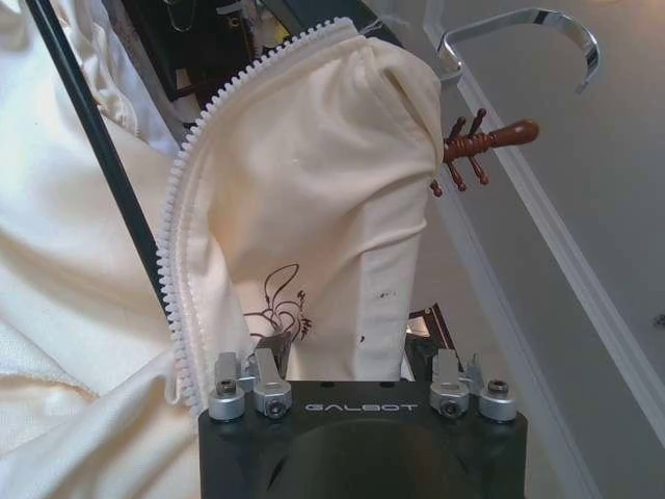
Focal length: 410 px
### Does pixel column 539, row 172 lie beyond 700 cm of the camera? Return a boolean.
False

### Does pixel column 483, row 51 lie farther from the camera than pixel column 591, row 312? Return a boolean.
True

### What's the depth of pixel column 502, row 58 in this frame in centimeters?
302 cm

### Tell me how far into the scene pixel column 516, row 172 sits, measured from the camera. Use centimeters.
306 cm

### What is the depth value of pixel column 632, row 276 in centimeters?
230 cm

